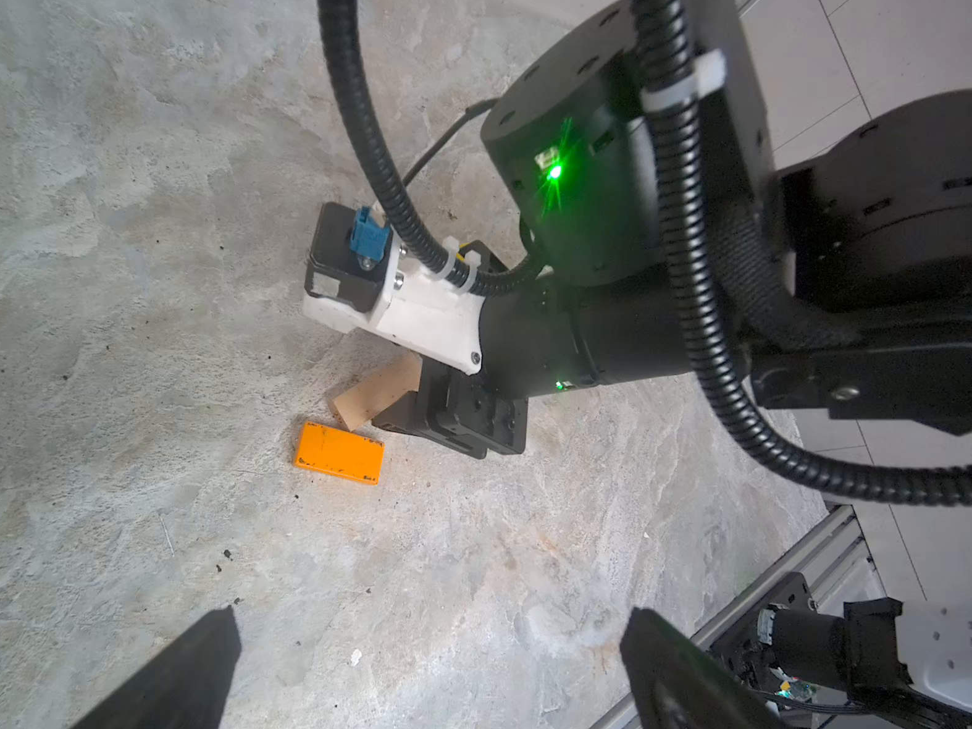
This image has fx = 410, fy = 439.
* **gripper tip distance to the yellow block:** 0.197 m
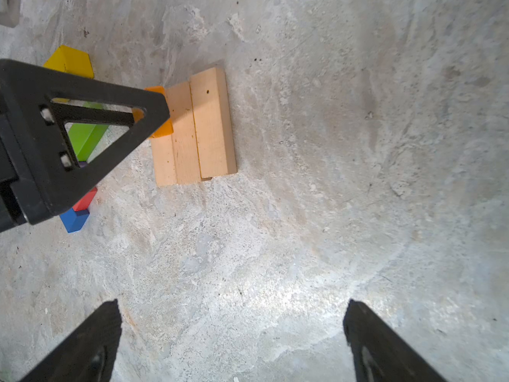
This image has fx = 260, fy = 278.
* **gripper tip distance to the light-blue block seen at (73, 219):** 0.263 m
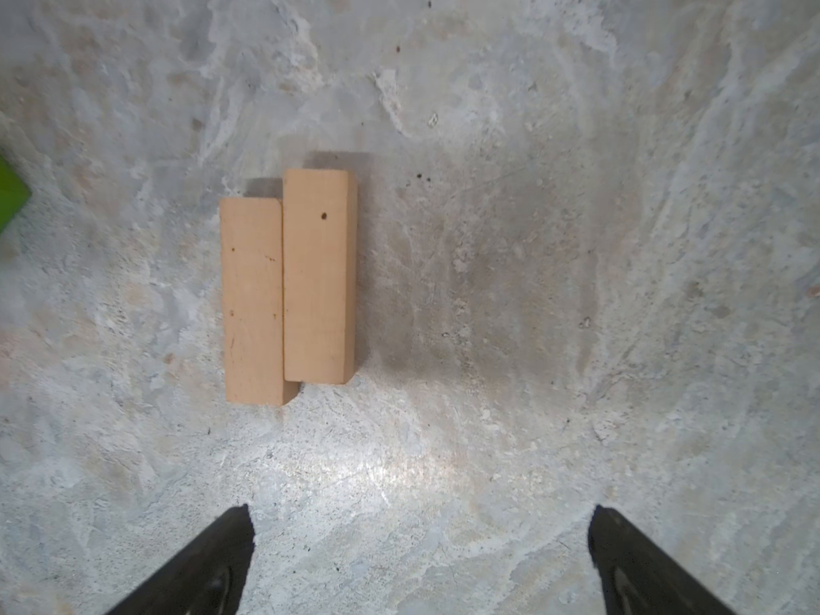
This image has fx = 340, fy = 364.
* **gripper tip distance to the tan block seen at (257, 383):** 0.083 m
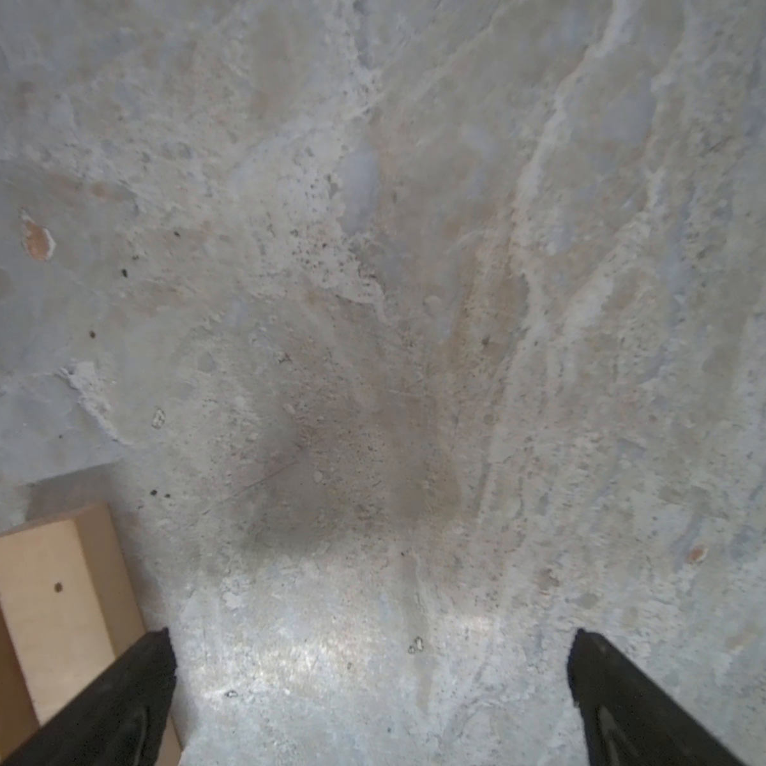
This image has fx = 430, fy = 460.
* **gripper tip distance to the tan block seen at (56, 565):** 0.081 m
